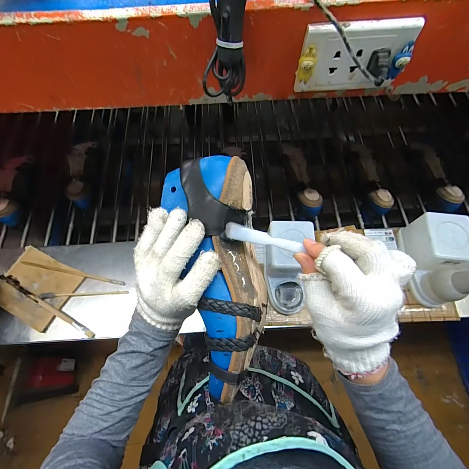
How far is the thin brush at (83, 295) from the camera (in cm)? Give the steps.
Edge pixels: (39, 296), (128, 291)
True size parallel to the image plane ≈ 21.6 cm
Size in the image = √((128 - 39)² + (296 - 291)²) = 89 px
Focal length ≈ 250 px
Depth = focal length · true size / size in the image = 250 · 21.6 / 89 = 60.7 cm
